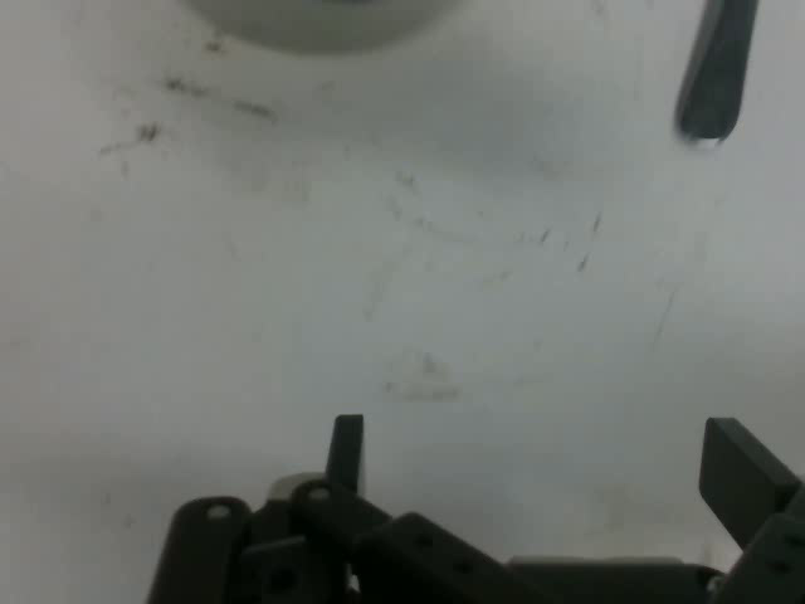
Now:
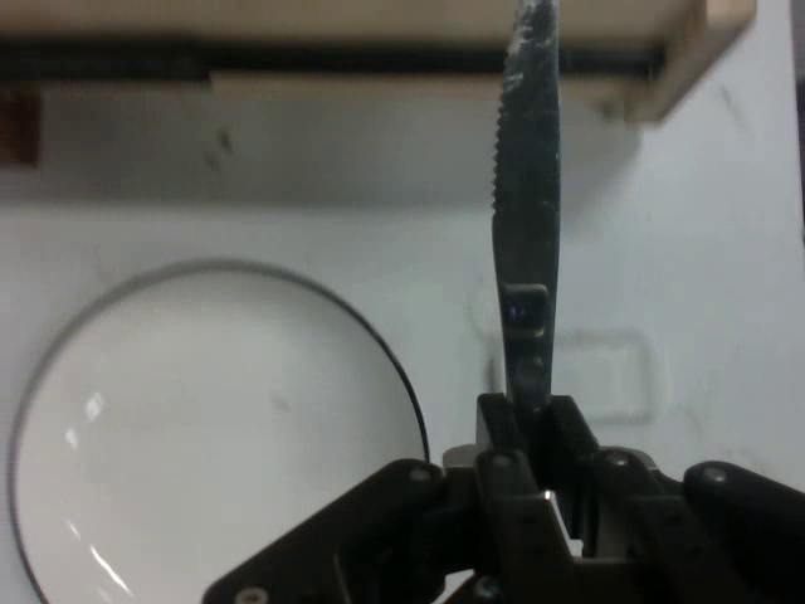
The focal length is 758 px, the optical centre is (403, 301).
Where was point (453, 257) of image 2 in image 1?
out of view
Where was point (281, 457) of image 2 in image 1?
out of view
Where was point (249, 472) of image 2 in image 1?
out of view
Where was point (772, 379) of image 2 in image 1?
out of view
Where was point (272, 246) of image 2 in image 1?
out of view
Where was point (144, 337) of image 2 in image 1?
out of view
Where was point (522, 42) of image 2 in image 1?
out of view
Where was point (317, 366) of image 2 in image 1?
out of view
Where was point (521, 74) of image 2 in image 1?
out of view
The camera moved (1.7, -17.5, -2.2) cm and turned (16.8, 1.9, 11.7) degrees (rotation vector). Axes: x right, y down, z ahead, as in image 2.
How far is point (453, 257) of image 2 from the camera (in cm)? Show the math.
In image 1: out of view, so can't triangulate
Estimated depth ~ 35.7 cm
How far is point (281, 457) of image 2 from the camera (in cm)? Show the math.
In image 1: out of view, so can't triangulate
Estimated depth ~ 34.7 cm
